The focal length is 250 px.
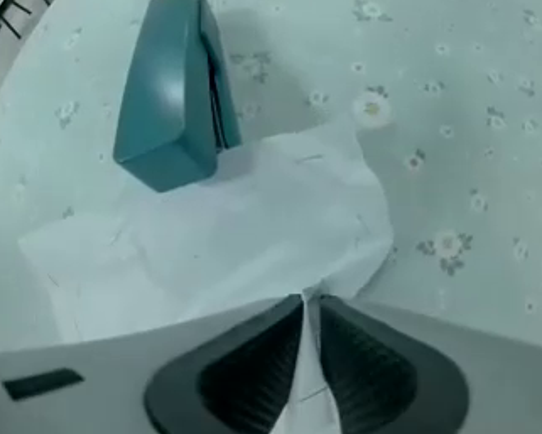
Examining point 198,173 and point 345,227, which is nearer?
point 198,173

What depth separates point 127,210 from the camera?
5.90 inches

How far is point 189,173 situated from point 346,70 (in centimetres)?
11.1

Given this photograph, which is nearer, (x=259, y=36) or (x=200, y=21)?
(x=200, y=21)

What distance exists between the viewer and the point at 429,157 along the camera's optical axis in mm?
119

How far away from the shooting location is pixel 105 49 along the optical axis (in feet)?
0.558

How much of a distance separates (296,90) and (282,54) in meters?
0.029

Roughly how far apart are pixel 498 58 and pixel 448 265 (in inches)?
5.94

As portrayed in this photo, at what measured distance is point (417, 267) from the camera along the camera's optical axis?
0.390 ft

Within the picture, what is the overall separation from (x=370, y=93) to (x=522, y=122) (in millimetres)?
107

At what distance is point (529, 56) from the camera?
0.105m

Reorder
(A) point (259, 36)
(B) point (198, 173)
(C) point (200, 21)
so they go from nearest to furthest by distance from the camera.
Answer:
(B) point (198, 173), (C) point (200, 21), (A) point (259, 36)

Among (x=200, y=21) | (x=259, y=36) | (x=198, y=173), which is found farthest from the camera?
(x=259, y=36)

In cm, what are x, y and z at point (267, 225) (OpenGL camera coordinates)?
(-0.2, -0.5, -13.4)

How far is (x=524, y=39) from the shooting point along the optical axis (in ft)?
0.347

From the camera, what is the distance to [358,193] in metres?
0.125

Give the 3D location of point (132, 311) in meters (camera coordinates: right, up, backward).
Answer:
(-0.086, -0.060, -0.150)

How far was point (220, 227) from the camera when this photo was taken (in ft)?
0.452

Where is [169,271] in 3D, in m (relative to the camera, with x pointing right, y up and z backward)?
(-0.058, -0.031, -0.145)

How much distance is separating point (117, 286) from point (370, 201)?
0.155 m

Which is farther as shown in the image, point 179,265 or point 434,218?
point 179,265

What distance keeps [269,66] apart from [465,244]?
0.156 metres

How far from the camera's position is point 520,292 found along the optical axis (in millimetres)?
106
